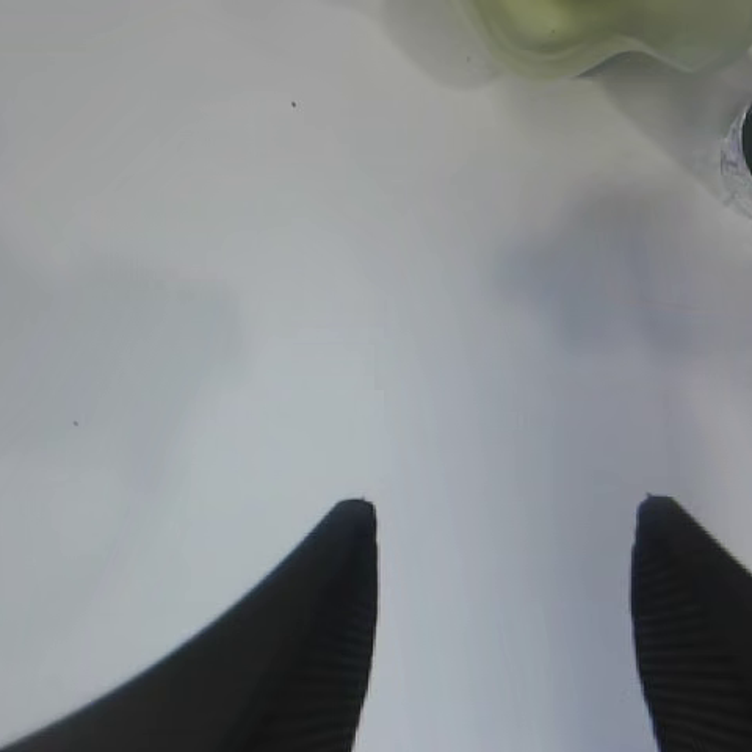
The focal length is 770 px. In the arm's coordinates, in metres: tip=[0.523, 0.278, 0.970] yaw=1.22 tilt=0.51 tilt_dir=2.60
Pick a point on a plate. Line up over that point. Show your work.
Plate: at (619, 30)
Spot straight below the gripper: (447, 491)
Error right in the image ≈ 0.067 m
Error up in the image ≈ 0.192 m
Image right, in the arm's axes = (cos(yaw), sin(yaw)) = (cos(1.22), sin(1.22)) = (0.344, 0.939)
Image up, in the arm's axes = (-sin(yaw), cos(yaw)) = (-0.939, 0.344)
Move = error right × image right + error up × image up = 0.067 × (0.344, 0.939) + 0.192 × (-0.939, 0.344) = (-0.157, 0.129) m
New position = tip + move = (0.523, 0.278) + (-0.157, 0.129) = (0.366, 0.407) m
Length of the move = √((-0.157)² + 0.129²) = 0.203 m
Lined up before the move (within 0.02 m)? 0.203 ≥ 0.02, so no
